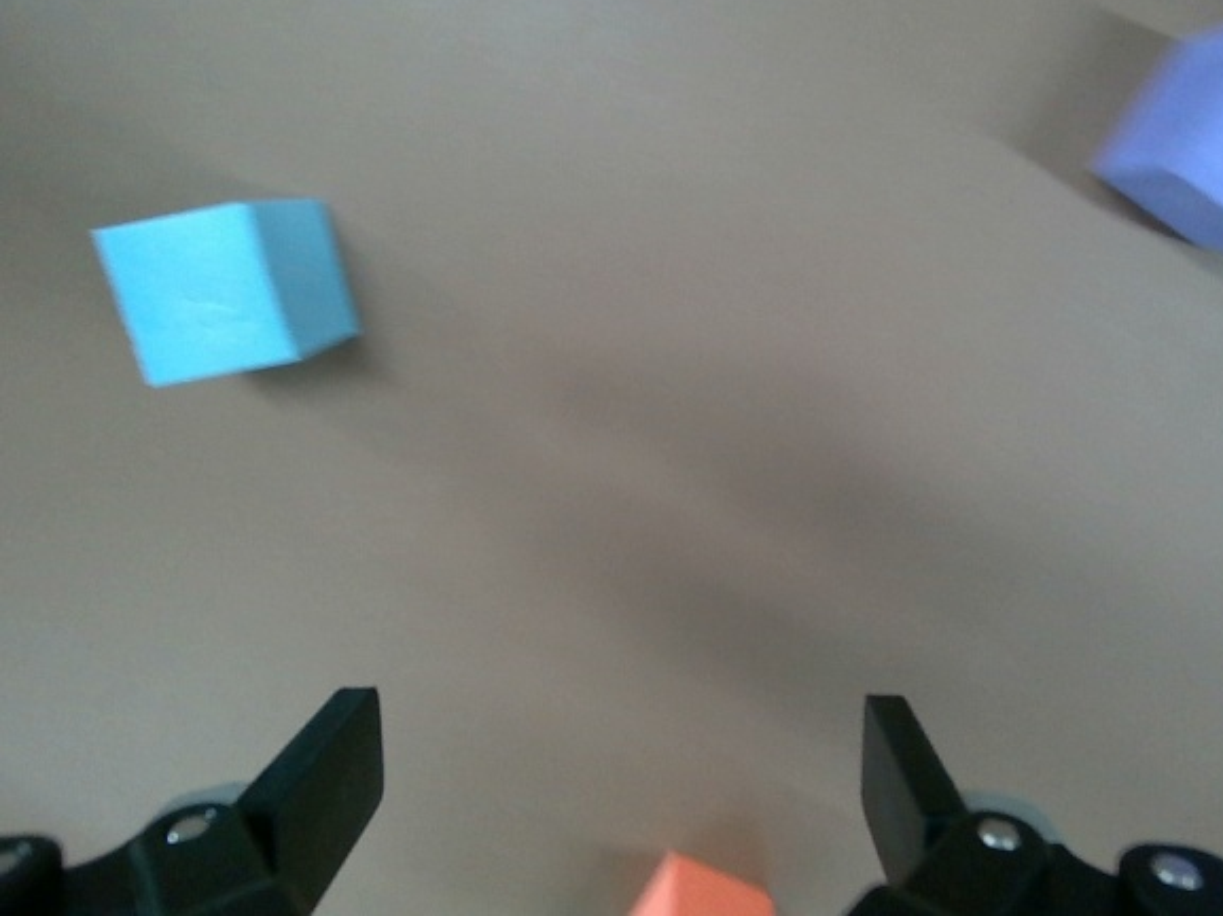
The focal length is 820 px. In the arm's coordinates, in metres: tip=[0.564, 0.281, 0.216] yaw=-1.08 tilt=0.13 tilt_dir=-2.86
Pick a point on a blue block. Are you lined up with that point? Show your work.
Blue block: pixel (227, 289)
Going straight down, the gripper lands at: (667, 426)
Error right in the image ≈ -0.162 m
Error up in the image ≈ 0.070 m
Image right, in the arm's axes = (cos(yaw), sin(yaw)) = (cos(-1.08), sin(-1.08)) = (0.471, -0.882)
Image up, in the arm's axes = (-sin(yaw), cos(yaw)) = (0.882, 0.471)
Move = error right × image right + error up × image up = -0.162 × (0.471, -0.882) + 0.070 × (0.882, 0.471) = (-0.015, 0.176) m
Goal = tip + move = (0.564, 0.281) + (-0.015, 0.176) = (0.549, 0.457) m
Length of the move = √((-0.015)² + 0.176²) = 0.177 m
Lined up (within 0.02 m)? 0.177 ≥ 0.02, so no
